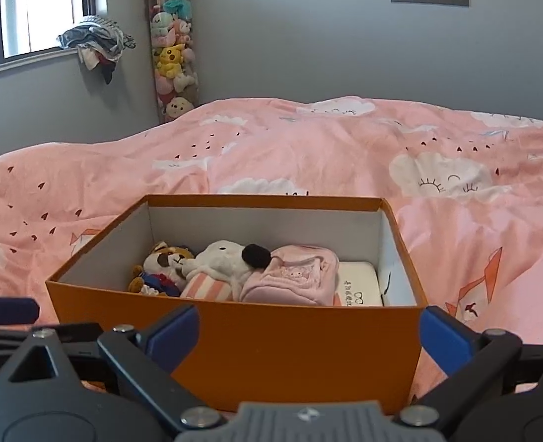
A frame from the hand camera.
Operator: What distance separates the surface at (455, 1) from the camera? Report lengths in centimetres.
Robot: 149.4 centimetres
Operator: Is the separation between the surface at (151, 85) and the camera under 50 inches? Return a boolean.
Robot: false
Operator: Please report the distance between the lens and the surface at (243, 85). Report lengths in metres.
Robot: 2.091 metres
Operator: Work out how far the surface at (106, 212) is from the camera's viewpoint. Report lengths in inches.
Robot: 22.8 inches
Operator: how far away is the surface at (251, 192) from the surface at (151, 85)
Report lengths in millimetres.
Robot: 1799 millimetres
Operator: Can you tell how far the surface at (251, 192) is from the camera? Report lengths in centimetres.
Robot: 57.9 centimetres
